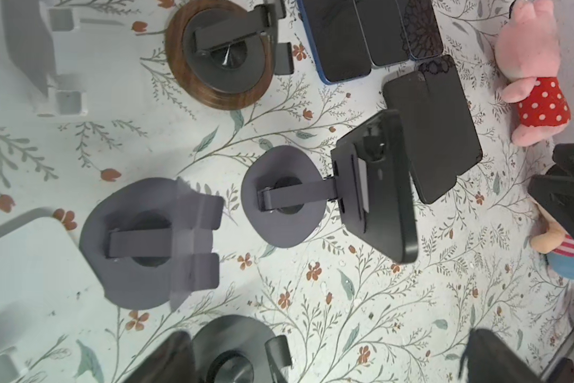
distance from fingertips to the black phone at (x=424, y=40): 43.4 cm
